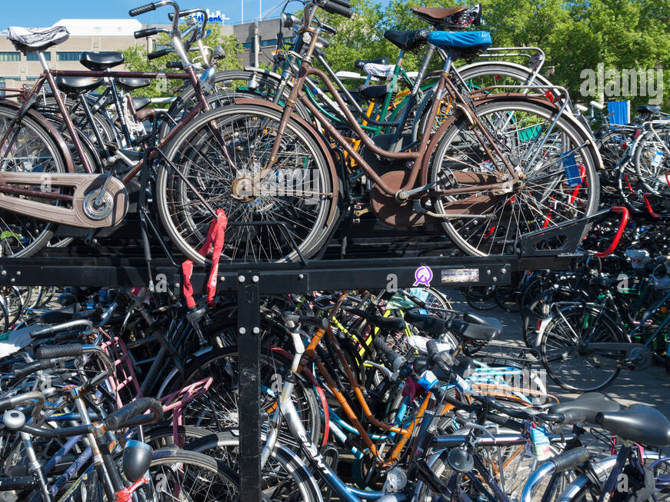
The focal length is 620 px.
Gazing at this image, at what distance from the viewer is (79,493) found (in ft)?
9.48

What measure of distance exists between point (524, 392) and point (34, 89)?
11.2 feet

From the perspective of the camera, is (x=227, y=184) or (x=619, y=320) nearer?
(x=227, y=184)

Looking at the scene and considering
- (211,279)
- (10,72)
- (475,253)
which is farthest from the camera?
(10,72)

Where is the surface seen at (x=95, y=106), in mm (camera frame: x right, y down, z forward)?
(-1782, -1077, 4413)

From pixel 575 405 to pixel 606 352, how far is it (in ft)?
13.1

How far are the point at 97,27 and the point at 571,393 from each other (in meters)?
13.6

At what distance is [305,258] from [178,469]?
117cm

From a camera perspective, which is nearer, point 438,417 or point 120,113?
point 438,417

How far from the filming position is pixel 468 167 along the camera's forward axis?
354 centimetres

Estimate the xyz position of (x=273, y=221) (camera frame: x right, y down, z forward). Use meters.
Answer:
(-0.30, -0.14, 3.01)

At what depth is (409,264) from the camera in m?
2.98

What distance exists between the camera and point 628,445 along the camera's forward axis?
2960mm

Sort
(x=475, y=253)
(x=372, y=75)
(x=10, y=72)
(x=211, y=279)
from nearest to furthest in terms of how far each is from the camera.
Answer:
(x=211, y=279)
(x=475, y=253)
(x=372, y=75)
(x=10, y=72)

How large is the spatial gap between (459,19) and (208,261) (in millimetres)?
2114

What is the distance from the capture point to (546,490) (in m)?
3.00

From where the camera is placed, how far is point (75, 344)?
354 centimetres

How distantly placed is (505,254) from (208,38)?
23.3 metres

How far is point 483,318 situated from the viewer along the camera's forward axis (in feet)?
13.9

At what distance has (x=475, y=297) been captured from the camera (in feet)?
38.5

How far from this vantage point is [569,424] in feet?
9.64

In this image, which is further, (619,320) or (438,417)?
(619,320)

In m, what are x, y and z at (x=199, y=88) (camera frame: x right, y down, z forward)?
(-0.74, -0.89, 3.29)
